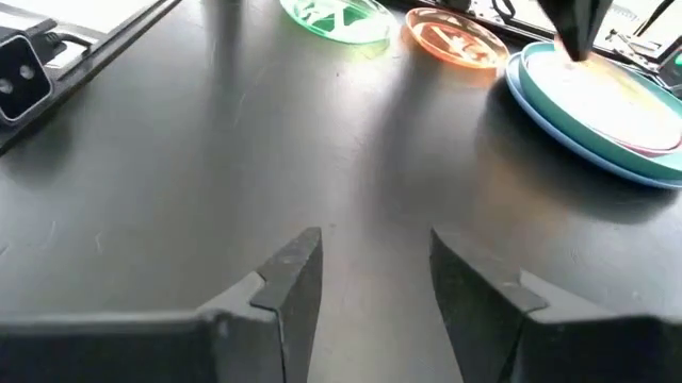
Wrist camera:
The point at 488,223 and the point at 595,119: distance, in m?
0.242 m
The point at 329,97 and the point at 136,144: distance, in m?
0.182 m
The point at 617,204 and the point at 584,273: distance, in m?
0.126 m
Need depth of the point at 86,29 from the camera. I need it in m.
0.334 m
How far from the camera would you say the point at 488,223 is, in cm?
29.2 cm
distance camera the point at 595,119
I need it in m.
0.410 m
